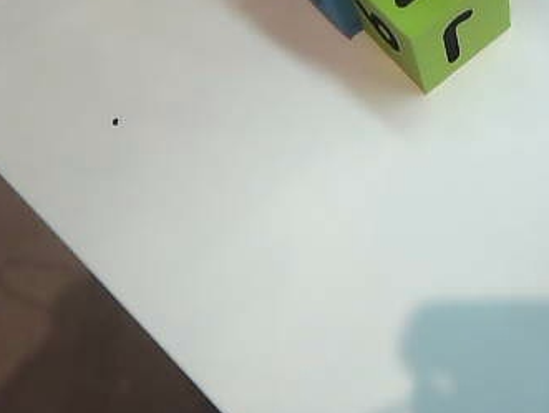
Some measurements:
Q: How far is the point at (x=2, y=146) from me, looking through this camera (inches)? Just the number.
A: 16.5
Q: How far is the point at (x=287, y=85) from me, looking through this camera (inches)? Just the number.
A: 14.8
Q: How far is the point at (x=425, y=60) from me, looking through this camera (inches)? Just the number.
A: 12.8
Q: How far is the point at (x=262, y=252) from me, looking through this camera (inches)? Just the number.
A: 13.8
